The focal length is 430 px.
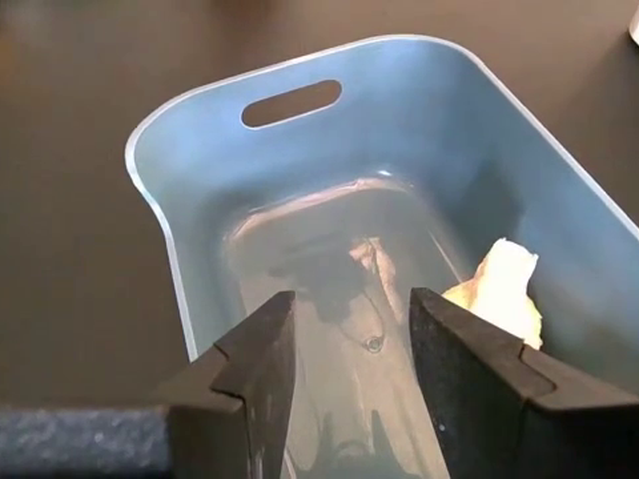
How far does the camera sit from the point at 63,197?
9.93 inches

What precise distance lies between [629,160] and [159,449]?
29.0 centimetres

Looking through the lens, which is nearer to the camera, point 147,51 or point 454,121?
point 454,121

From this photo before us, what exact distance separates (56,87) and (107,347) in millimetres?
215

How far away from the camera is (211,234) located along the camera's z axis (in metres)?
0.215

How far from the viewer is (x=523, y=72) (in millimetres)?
290

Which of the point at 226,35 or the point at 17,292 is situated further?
the point at 226,35

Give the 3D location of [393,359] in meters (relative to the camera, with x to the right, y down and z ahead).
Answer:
(0.032, 0.053, 0.190)

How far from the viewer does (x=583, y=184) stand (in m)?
0.142

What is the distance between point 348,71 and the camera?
0.189 meters

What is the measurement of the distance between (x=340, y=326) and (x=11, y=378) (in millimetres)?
155

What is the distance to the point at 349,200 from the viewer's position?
0.772 ft

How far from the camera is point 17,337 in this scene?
20.6 centimetres

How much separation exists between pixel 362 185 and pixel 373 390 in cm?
10.8

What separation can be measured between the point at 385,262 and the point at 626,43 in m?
0.245

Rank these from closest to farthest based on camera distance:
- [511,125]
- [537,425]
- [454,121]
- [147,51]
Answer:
[537,425] < [511,125] < [454,121] < [147,51]

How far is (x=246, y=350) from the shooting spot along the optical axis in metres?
0.072

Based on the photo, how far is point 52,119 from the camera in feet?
0.953

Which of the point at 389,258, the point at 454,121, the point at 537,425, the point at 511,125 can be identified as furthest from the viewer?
the point at 389,258

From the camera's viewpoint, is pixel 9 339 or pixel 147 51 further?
pixel 147 51

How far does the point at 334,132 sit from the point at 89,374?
0.531 ft

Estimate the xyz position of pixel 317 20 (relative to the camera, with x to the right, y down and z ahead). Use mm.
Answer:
(-2, -169, 334)

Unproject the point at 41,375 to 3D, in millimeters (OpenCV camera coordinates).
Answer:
(-129, 63, 195)
